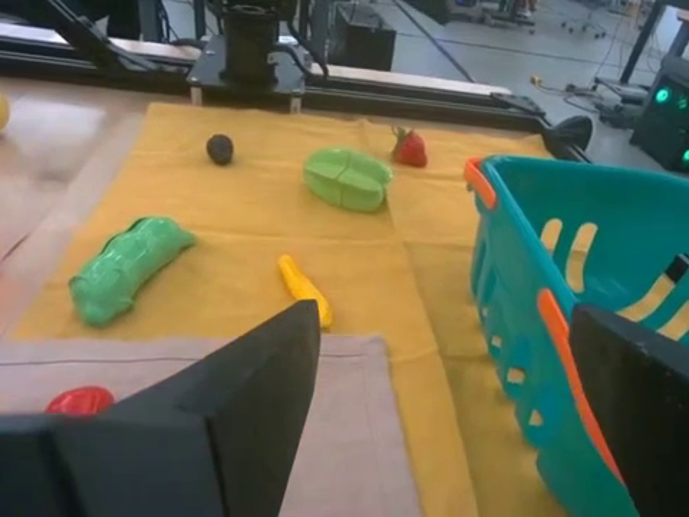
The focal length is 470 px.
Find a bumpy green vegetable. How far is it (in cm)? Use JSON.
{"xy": [106, 282], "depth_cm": 24.6}
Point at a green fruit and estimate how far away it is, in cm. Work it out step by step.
Position in the image: (346, 177)
Opposite edges: (304, 164), (384, 191)
Size in pixels = sqrt((384 - 304)^2 + (191 - 164)^2) = 84 px
Actual size ≈ 7.0 cm
Depth = focal length * actual size / size in pixels = 470 * 7.0 / 84 = 39.2 cm
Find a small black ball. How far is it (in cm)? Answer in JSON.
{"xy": [218, 142], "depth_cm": 40.2}
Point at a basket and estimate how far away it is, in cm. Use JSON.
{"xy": [630, 241], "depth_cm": 32.8}
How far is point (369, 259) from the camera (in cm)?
33.4
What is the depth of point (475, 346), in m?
0.284
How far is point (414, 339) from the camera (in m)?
0.279
